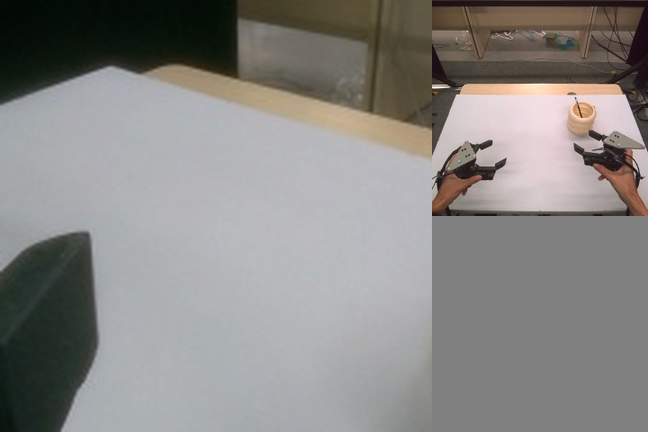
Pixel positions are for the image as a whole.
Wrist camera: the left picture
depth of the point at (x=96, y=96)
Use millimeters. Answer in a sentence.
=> From where the picture was taken, the point at (x=96, y=96) is about 588 millimeters away.
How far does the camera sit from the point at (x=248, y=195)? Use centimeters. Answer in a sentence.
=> In this image, the depth of the point at (x=248, y=195) is roughly 41.0 centimeters.
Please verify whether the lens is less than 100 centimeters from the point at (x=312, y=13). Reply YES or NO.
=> NO
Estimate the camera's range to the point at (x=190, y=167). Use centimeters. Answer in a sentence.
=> From the lens, the point at (x=190, y=167) is about 45.0 centimeters away.
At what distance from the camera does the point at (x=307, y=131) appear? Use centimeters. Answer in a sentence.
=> Relative to the camera, the point at (x=307, y=131) sits at a depth of 49.1 centimeters.
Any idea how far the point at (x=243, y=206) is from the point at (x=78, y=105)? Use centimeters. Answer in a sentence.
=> A string stretched from the point at (x=243, y=206) to the point at (x=78, y=105) would measure 25.6 centimeters.
